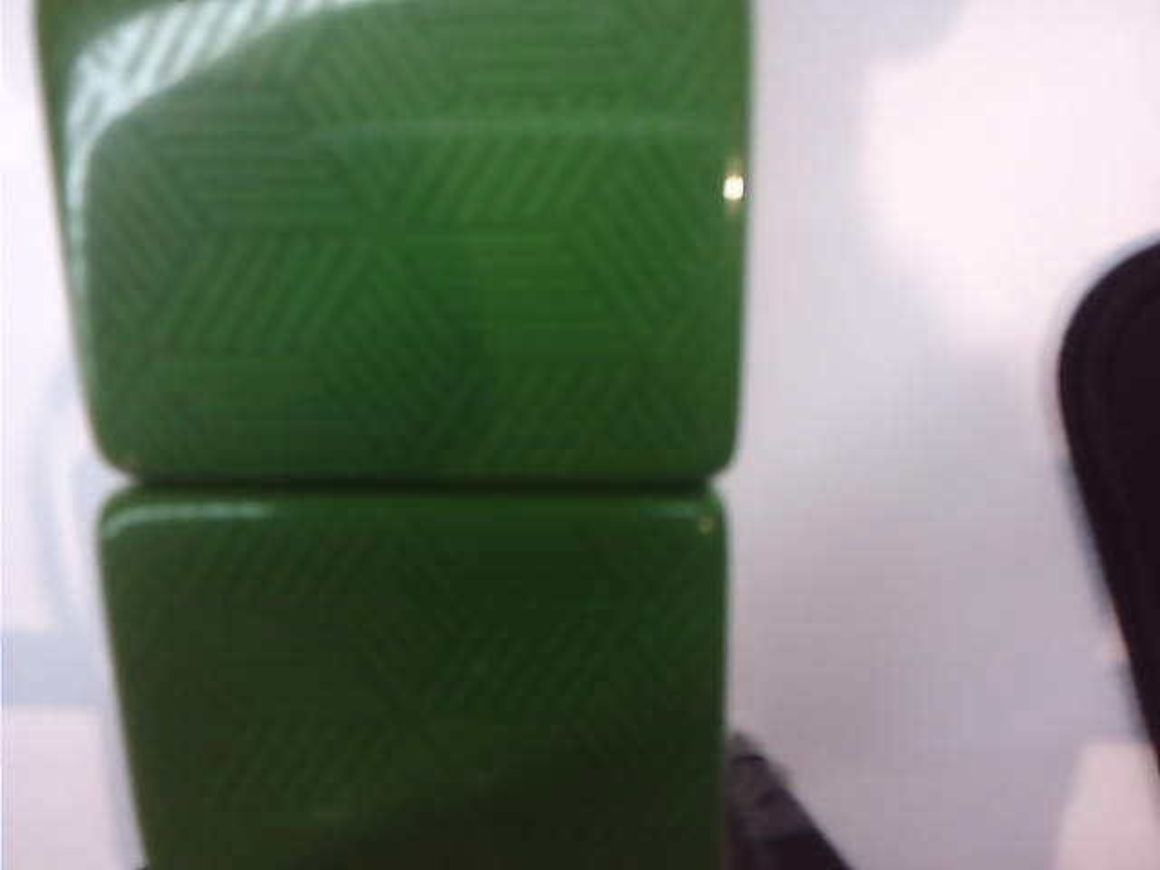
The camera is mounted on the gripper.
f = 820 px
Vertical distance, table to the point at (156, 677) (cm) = 4.5
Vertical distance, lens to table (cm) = 9.7
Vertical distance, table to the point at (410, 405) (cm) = 4.5
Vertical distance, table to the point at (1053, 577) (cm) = 0.0
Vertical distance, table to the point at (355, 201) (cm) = 4.6
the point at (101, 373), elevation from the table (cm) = 4.5
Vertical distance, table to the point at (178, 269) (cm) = 4.7
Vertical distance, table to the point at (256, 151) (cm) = 4.7
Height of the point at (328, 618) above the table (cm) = 4.5
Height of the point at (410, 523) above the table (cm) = 4.5
